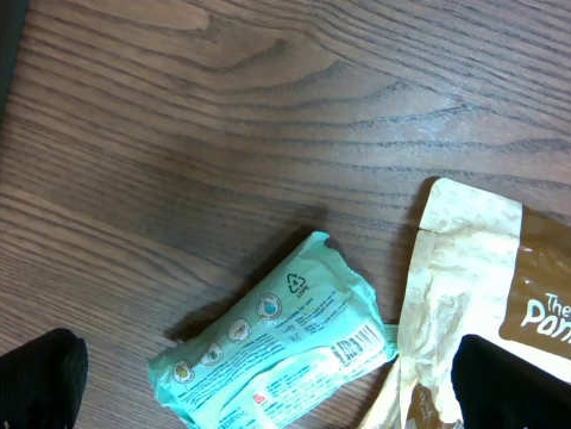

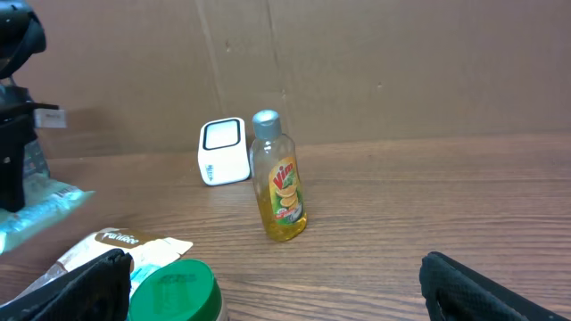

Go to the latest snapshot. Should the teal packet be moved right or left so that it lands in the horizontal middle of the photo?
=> Right.
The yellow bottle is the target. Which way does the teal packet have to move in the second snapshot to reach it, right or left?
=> Right.
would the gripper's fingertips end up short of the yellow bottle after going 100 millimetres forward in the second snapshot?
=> Yep.
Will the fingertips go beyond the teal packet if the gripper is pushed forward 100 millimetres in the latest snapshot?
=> Nope.
